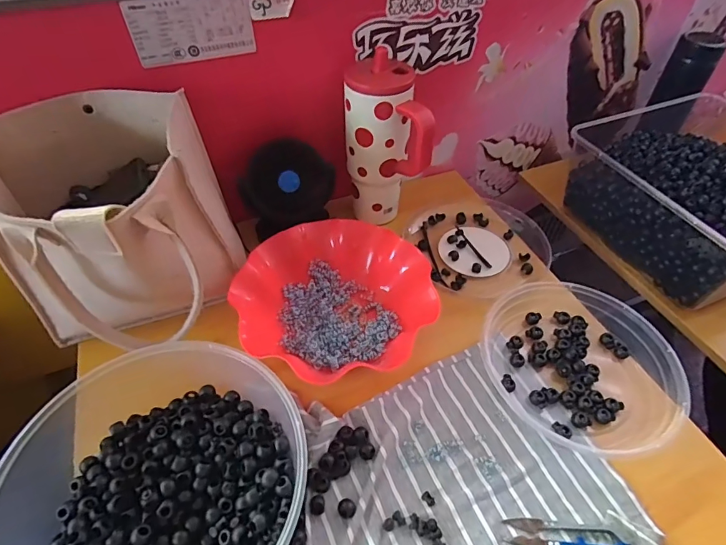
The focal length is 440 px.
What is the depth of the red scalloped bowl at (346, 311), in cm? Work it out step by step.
Endpoints: (229, 302), (441, 302)
Actual size ≈ 25.4 cm
Size in the image = 441 - 229 = 212 px
Depth = focal length * actual size / size in the image = 440 * 25.4 / 212 = 52.7 cm
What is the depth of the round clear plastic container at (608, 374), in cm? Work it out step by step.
Endpoints: (485, 368), (682, 368)
Actual size ≈ 21.6 cm
Size in the image = 682 - 485 = 197 px
Depth = focal length * actual size / size in the image = 440 * 21.6 / 197 = 48.2 cm
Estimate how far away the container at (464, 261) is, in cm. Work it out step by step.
Endpoints: (403, 231), (554, 279)
Actual size ≈ 22.8 cm
Size in the image = sqrt((554 - 403)^2 + (279 - 231)^2) = 158 px
Depth = focal length * actual size / size in the image = 440 * 22.8 / 158 = 63.5 cm
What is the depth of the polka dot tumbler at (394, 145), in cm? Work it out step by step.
Endpoints: (382, 45), (382, 224)
Actual size ≈ 23.9 cm
Size in the image = 224 - 45 = 179 px
Depth = focal length * actual size / size in the image = 440 * 23.9 / 179 = 58.7 cm
